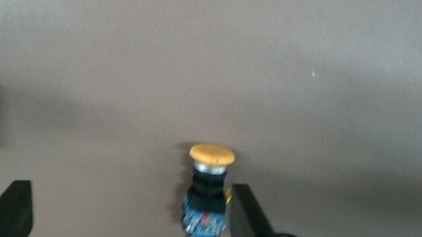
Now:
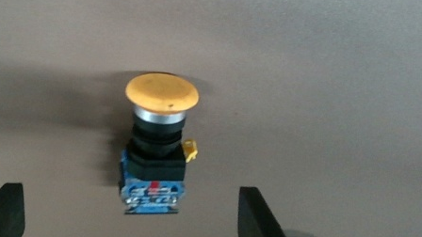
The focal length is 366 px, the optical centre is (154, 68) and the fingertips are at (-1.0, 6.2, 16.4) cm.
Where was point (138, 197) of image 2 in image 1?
[194, 226]
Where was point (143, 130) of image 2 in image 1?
[199, 178]
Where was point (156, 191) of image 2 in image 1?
[206, 222]
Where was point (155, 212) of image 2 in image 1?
out of view
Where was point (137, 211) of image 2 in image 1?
out of view
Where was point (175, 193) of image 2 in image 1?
[219, 225]
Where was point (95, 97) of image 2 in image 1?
[173, 158]
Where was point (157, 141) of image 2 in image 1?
[208, 186]
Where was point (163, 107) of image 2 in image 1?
[212, 162]
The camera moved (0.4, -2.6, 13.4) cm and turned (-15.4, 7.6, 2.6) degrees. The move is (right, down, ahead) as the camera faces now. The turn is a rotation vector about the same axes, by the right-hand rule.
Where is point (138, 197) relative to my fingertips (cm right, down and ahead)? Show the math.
Match in image 1: (194, 226)
Lens distortion: small
Corrected for the turn = (194, 226) rotated by (15.4, -7.6, -2.6) degrees = (148, 118)
Parallax in y = 118 - 197 = -79 px
Pixels from centre = 118 - 68 = 50 px
Depth = (focal length * move down - pixels from centre * move ahead) / parallax = (366 * (-2.6) - 50 * 13.4) / (-79) = (-951.6 - 670) / (-79) = -1621.6 / (-79) = 20.5 cm
Right of the camera = (x - centre x) * depth / focal length = (138 - 154) * 20.5 / 366 = -0.9 cm
Down from the camera = (y - centre y) * depth / focal length = (197 - 68) * 20.5 / 366 = 7.2 cm
From the fingertips = (right, down, depth) - fingertips = (-0.9, 7.2, 20.5) - (-1.0, 6.2, 16.4) = (0.1, 1.0, 4.1) cm
Is that point where the fingertips would close? no
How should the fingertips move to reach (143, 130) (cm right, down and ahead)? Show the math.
Match in image 1: (199, 178)
Lens distortion: small
Corrected for the turn = (199, 178) rotated by (15.4, -7.6, -2.6) degrees = (152, 75)
Parallax in y = 75 - 130 = -55 px
Pixels from centre = 75 - 68 = 7 px
Depth = (focal length * move down - pixels from centre * move ahead) / parallax = (366 * (-2.6) - 7 * 13.4) / (-55) = (-951.6 - 93.8) / (-55) = -1045.4 / (-55) = 19.0 cm
Right of the camera = (x - centre x) * depth / focal length = (143 - 154) * 19.0 / 366 = -0.6 cm
Down from the camera = (y - centre y) * depth / focal length = (130 - 68) * 19.0 / 366 = 3.2 cm
From the fingertips = (right, down, depth) - fingertips = (-0.6, 3.2, 19.0) - (-1.0, 6.2, 16.4) = (0.4, -3.0, 2.6) cm
Is that point where the fingertips would close? no
